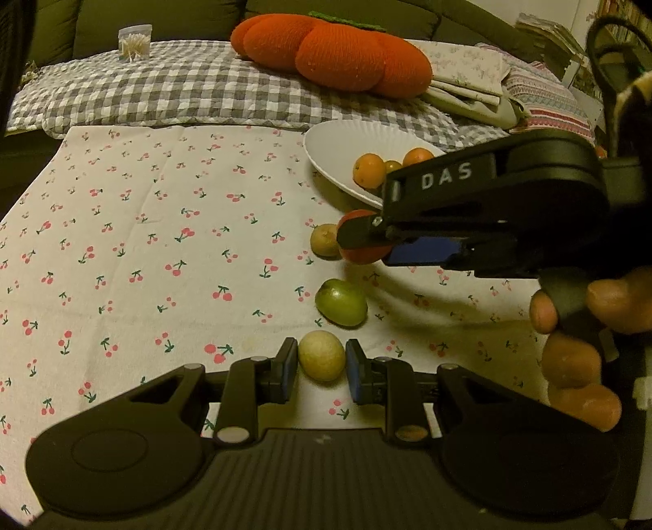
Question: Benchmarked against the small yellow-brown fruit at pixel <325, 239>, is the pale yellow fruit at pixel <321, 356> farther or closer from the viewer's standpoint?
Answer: closer

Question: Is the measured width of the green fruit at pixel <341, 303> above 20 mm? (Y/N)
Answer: Y

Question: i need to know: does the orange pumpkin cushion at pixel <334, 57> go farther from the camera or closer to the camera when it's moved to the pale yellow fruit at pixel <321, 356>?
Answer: closer

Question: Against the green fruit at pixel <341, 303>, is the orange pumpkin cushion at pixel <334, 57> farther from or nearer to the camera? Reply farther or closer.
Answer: farther

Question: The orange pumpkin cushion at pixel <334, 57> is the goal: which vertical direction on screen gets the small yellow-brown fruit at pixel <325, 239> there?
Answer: up

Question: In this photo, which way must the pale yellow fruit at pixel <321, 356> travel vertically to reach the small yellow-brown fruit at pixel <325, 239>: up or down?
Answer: up

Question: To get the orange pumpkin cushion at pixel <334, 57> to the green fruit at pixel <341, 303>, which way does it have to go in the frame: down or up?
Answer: down

